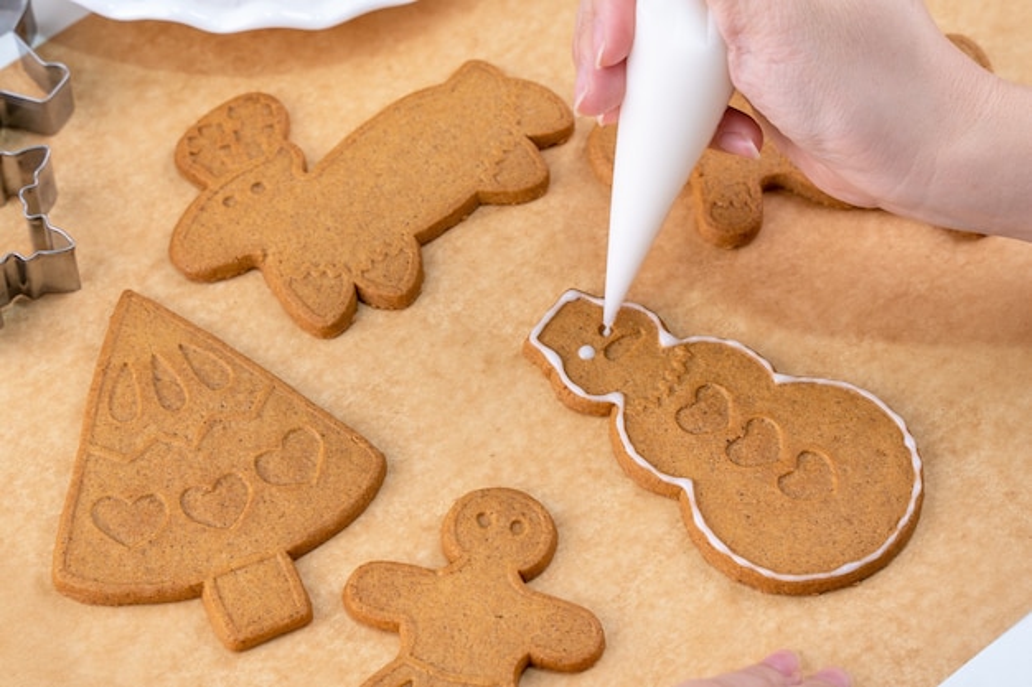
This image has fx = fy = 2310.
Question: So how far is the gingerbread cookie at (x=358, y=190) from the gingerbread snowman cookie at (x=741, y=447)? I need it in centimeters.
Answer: 11.1

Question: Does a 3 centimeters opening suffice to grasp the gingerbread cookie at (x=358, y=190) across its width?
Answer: No.

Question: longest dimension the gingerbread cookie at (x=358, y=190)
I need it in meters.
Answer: 0.097

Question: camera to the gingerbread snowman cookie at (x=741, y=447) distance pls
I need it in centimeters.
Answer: 48.3

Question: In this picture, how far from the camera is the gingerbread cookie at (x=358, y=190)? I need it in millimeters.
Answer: 529

